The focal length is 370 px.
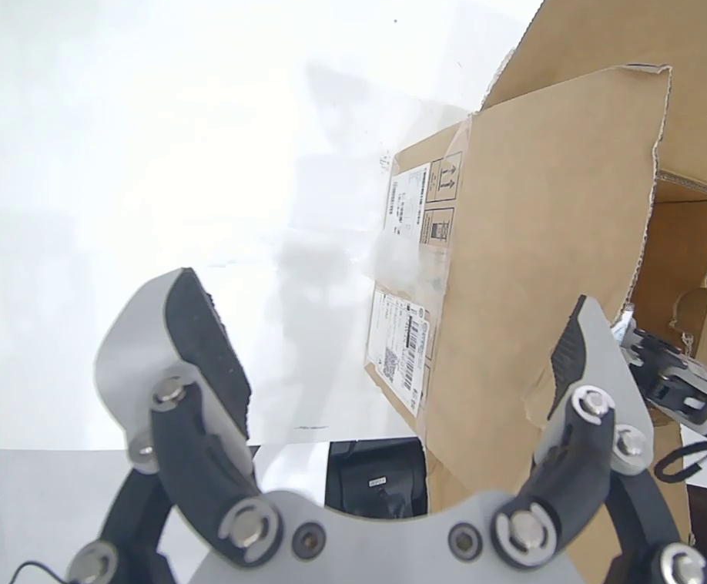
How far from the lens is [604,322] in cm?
10.2

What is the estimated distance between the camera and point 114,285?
344mm

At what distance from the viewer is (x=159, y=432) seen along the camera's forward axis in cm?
7.9

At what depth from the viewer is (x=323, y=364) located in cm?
40.8

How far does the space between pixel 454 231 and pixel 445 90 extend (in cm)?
22.9

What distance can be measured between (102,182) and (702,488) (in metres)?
1.241

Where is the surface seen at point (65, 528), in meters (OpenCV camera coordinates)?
(-0.308, 0.251, 0.400)

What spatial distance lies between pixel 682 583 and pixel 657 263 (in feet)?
1.353

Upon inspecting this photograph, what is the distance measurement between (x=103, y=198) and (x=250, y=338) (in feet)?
0.588

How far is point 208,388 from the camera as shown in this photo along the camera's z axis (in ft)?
0.297

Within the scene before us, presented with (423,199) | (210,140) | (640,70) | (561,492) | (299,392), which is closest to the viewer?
(561,492)

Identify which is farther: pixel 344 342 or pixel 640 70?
pixel 344 342

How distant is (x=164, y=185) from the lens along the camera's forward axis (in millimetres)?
340

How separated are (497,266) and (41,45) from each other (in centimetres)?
39.7

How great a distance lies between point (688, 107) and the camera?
222 millimetres

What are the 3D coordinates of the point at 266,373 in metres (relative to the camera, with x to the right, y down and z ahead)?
(-0.090, 0.084, 0.394)

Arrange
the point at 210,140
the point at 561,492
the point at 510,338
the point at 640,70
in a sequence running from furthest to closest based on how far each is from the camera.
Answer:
the point at 210,140, the point at 510,338, the point at 640,70, the point at 561,492

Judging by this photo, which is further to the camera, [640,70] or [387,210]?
[387,210]

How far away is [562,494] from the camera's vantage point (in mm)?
64

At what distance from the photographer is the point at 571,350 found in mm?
101

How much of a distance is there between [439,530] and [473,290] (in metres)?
0.176

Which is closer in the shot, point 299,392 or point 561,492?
point 561,492

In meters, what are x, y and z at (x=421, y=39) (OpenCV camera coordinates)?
(0.071, -0.265, 0.368)
